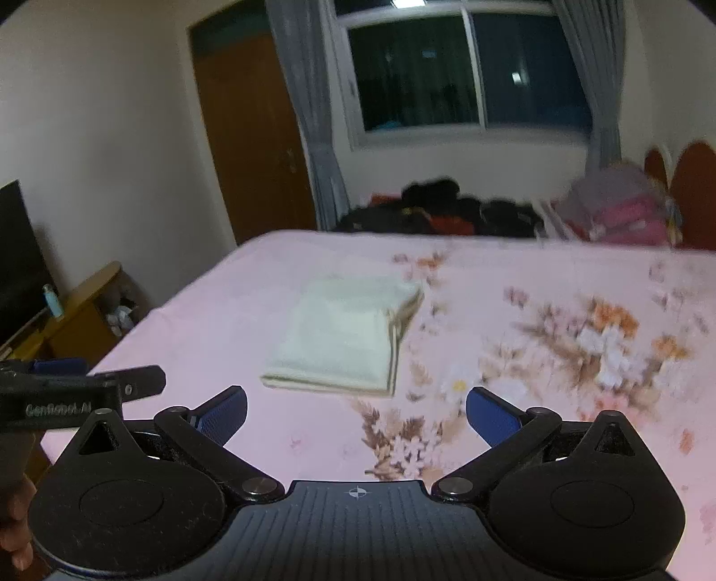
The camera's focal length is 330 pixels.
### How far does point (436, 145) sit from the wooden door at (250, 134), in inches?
53.4 inches

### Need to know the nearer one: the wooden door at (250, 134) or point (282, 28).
point (282, 28)

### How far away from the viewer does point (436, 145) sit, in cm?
189.5 centimeters

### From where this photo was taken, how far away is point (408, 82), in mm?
1762 millimeters

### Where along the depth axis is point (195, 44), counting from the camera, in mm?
1811 millimeters

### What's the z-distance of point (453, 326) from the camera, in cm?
49.6 centimeters

